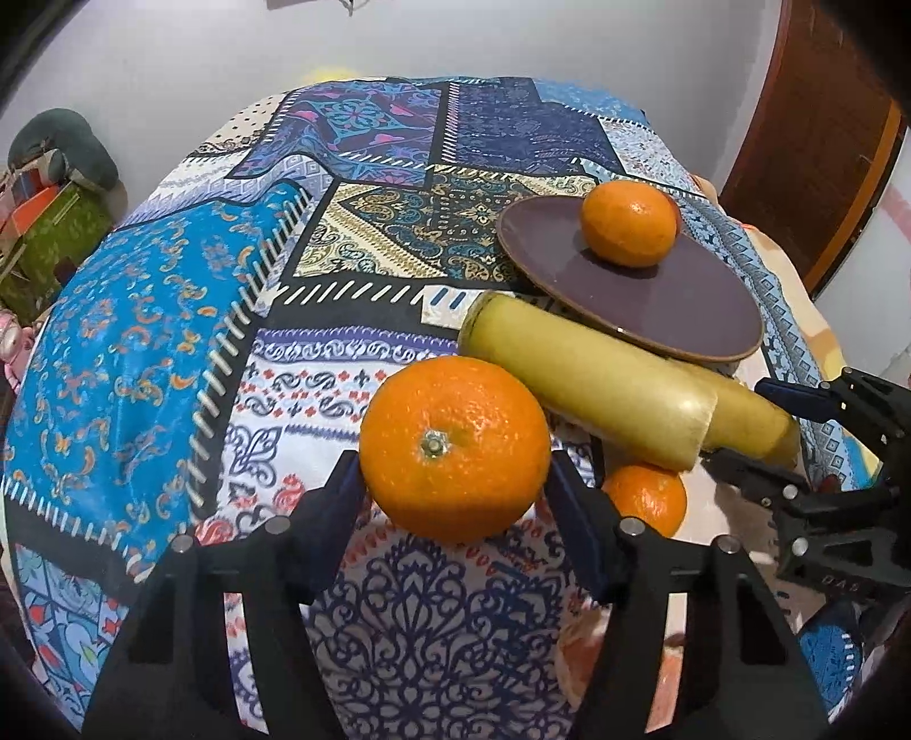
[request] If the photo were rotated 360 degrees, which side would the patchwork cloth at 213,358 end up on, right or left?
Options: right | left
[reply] left
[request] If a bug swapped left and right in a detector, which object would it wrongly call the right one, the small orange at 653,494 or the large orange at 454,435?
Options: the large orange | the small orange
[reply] the large orange
